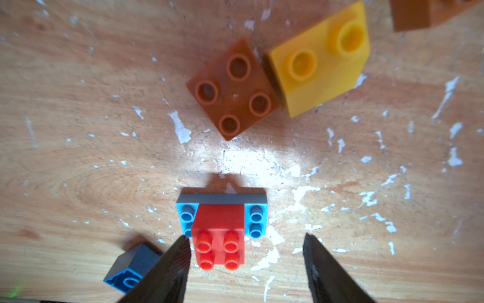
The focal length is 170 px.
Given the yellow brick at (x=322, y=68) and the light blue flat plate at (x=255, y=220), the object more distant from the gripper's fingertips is the yellow brick.
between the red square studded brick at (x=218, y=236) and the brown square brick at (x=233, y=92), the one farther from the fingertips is the brown square brick.
